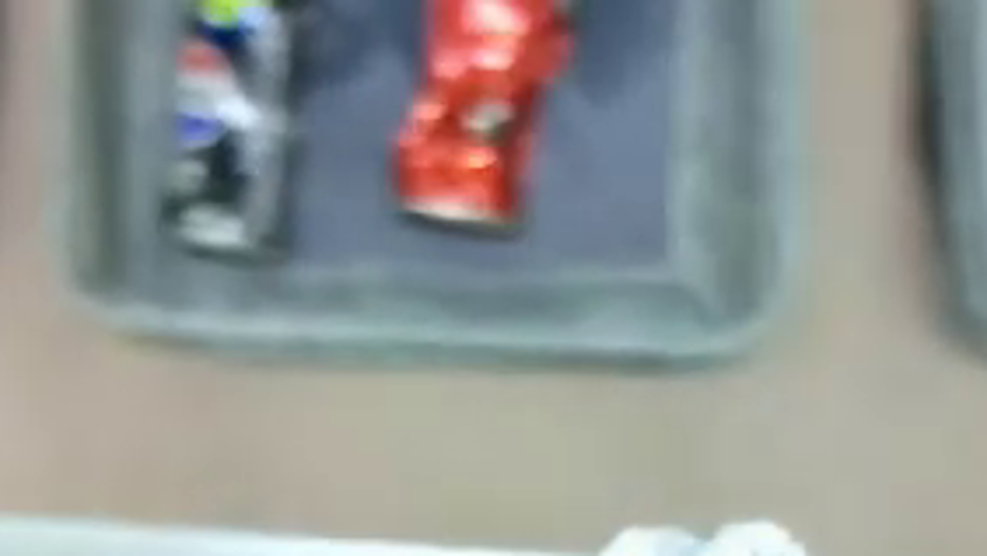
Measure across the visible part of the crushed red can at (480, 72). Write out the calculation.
Physical size ≈ 5.2 cm
Edges: (425, 60), (548, 87)
Apparent size = √((548 − 425)² + (87 − 60)²) = 126 px
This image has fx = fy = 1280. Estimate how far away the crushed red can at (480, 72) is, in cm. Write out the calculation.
Distance = focal length × physical size ÷ apparent size = 1280 × 5.2 ÷ 126 = 52.8 cm
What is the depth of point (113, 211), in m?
0.506
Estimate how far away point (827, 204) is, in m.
0.544
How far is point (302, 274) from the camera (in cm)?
54.3
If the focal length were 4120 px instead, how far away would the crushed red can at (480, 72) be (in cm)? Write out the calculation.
Distance = focal length × physical size ÷ apparent size = 4120 × 5.2 ÷ 126 = 170.0 cm
